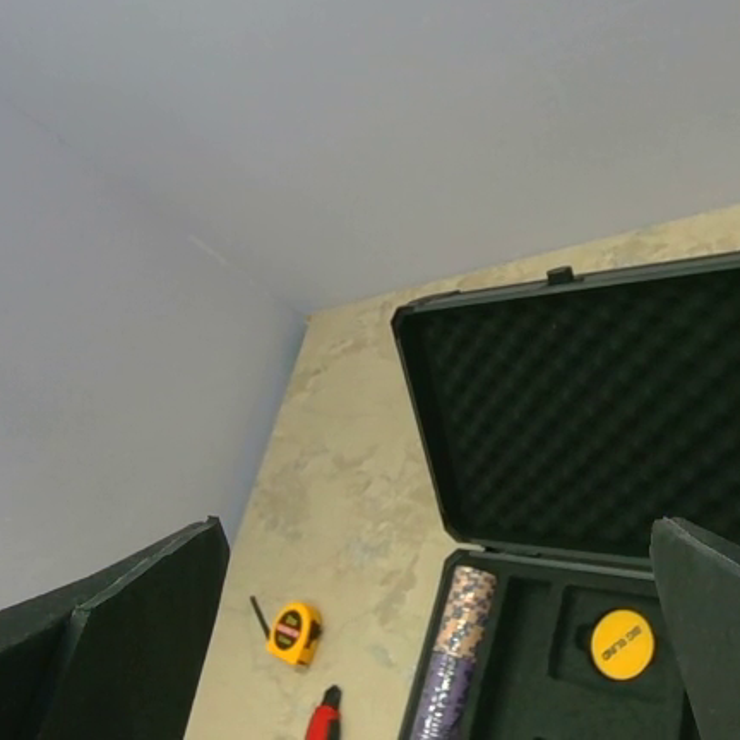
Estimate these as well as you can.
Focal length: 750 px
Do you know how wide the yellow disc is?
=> 0.045 meters
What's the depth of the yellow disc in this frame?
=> 0.532 meters
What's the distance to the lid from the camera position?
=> 0.517 meters
